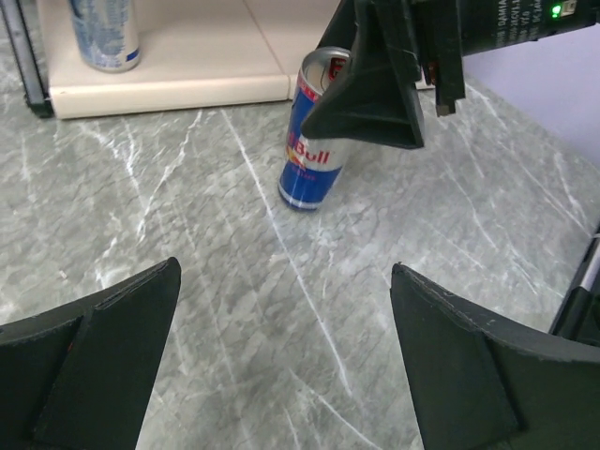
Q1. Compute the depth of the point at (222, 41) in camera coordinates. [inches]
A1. 16.3 inches

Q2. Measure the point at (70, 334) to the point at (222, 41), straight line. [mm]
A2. 411 millimeters

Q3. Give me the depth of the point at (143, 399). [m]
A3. 0.117 meters

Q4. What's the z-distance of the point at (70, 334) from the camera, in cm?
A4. 8.0 centimeters

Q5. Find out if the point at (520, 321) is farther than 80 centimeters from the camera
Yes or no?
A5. no

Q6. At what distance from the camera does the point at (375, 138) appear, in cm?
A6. 22.2 centimeters

